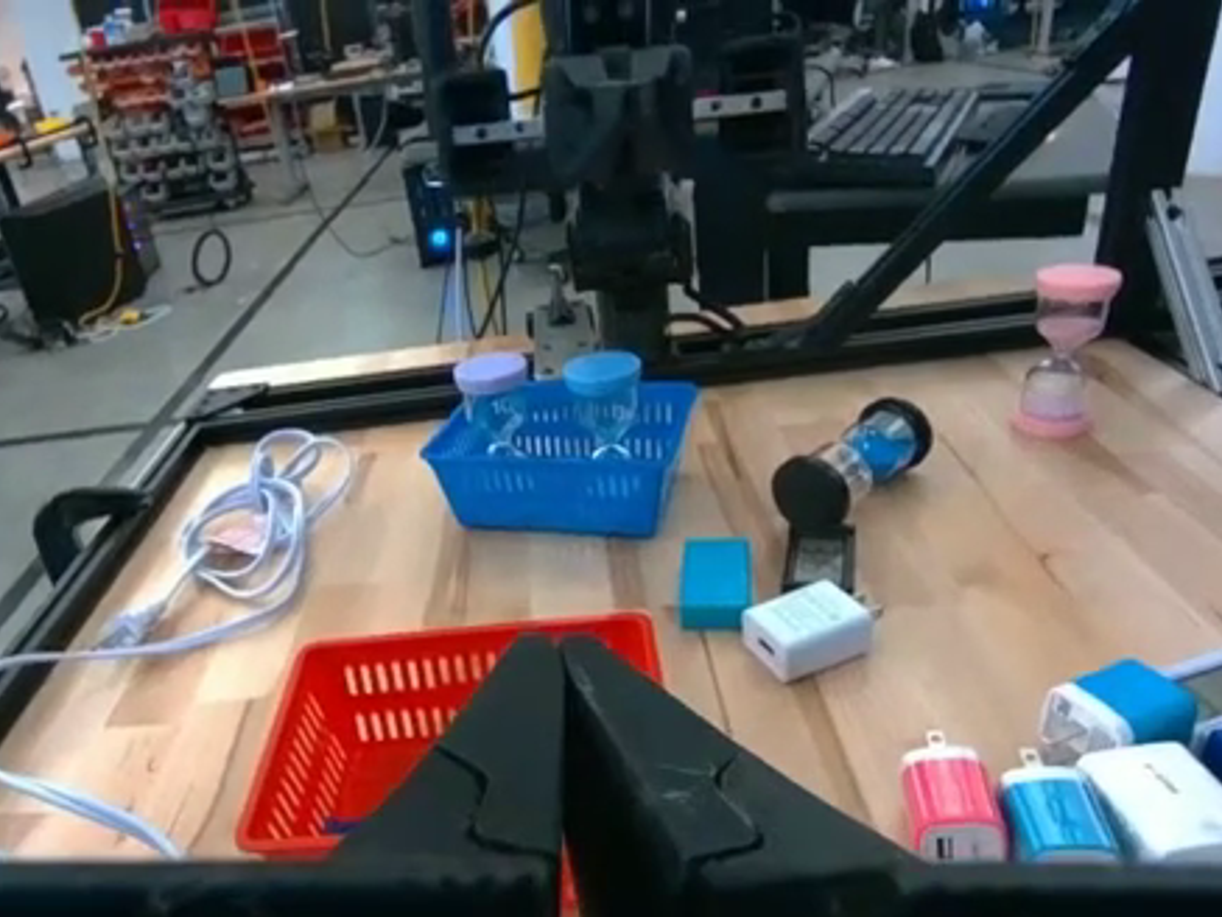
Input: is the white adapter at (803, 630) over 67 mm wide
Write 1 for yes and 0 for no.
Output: 0
